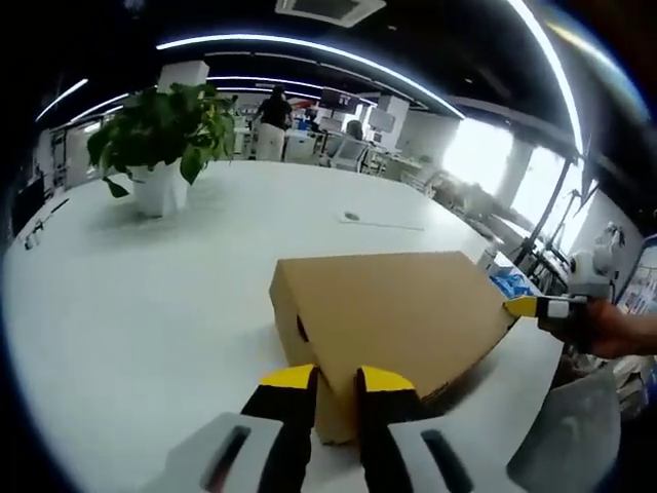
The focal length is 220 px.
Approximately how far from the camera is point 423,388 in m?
0.114

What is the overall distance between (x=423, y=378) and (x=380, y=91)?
646.4 centimetres

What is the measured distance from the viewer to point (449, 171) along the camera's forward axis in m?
3.898

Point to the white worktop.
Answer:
(132, 298)

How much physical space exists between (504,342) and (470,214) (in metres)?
2.955

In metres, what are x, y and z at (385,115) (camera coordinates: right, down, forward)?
(0.757, -2.429, 2.780)

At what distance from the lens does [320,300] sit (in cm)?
15.6

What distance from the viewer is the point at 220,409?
0.143 metres

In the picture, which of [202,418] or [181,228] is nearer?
[202,418]

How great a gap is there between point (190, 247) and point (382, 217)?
497 millimetres

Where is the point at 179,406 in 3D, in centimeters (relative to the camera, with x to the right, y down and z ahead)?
(-14.8, 12.9, 12.7)

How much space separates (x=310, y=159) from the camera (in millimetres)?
2690

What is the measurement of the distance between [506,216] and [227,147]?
4216 millimetres

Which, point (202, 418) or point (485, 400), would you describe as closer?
point (202, 418)

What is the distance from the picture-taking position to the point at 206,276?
26.6cm

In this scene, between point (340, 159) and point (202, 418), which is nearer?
point (202, 418)

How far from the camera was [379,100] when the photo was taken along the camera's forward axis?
4.436 meters

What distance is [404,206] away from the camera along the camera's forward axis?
2.510 feet
